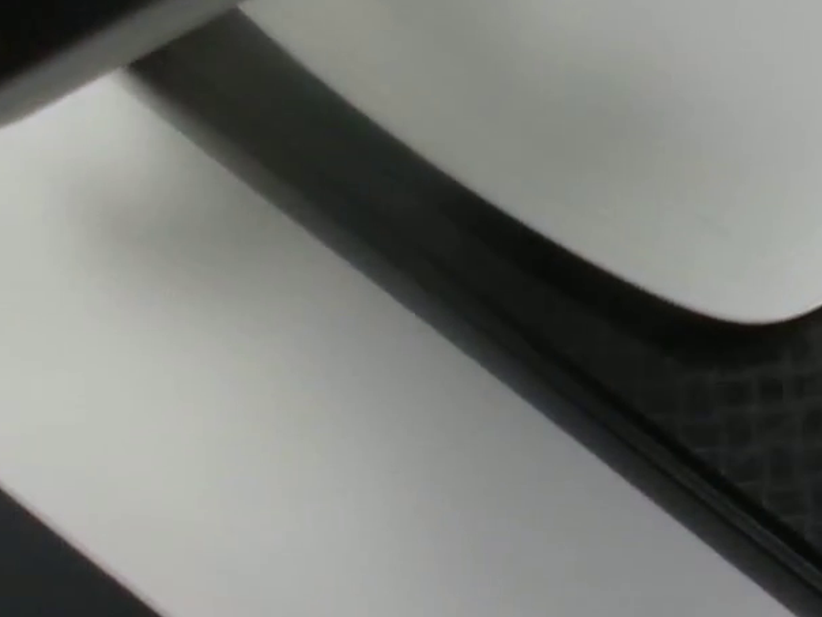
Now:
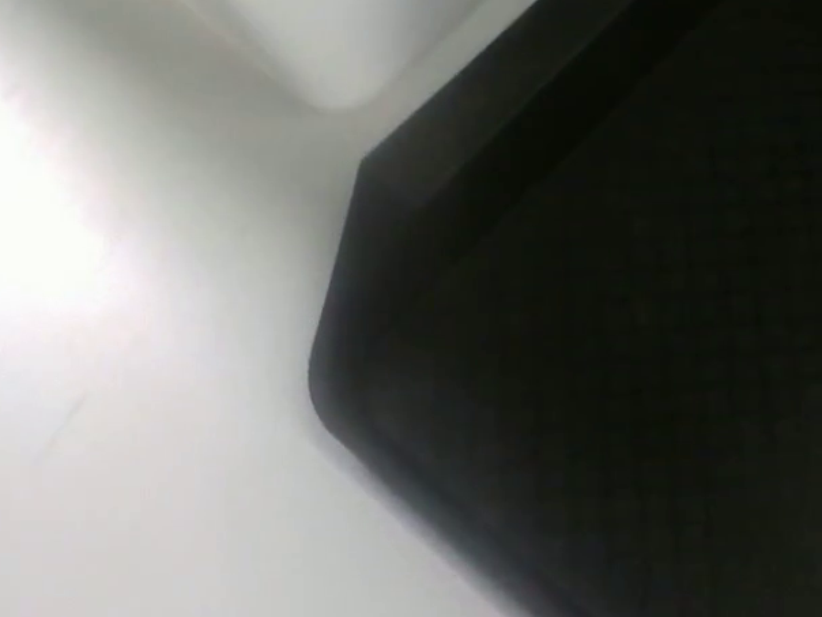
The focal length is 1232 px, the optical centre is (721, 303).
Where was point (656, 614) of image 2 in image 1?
[446, 205]
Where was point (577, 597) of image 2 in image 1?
[360, 188]
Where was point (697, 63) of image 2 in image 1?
out of view
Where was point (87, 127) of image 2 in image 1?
out of view
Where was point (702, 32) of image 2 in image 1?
out of view
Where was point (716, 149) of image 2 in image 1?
out of view
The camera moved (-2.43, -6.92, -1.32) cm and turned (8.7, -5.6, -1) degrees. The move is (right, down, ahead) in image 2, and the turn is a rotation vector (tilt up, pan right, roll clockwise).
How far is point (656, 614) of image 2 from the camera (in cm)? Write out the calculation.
In image 1: (446, 205)
Lens distortion: small
With the camera's turn undone = (446, 205) rotated by (-8.7, 5.6, 1) degrees = (571, 389)
Disparity in y = 389 - 614 = -225 px
Pixels from centre = 389 - 303 = 86 px
Depth = (focal length * move down - pixels from centre * move ahead) / disparity = (1232 * (-6.92) - 86 * (-1.32)) / (-225) = (-8525.44 - (-113.52)) / (-225) = -8411.92 / (-225) = 37.4 cm
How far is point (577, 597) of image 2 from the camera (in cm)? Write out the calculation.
In image 1: (360, 188)
Lens distortion: small
With the camera's turn undone = (360, 188) rotated by (-8.7, 5.6, 1) degrees = (489, 371)
Disparity in y = 371 - 597 = -226 px
Pixels from centre = 371 - 303 = 68 px
Depth = (focal length * move down - pixels from centre * move ahead) / disparity = (1232 * (-6.92) - 68 * (-1.32)) / (-226) = (-8525.44 - (-89.76)) / (-226) = -8435.68 / (-226) = 37.3 cm
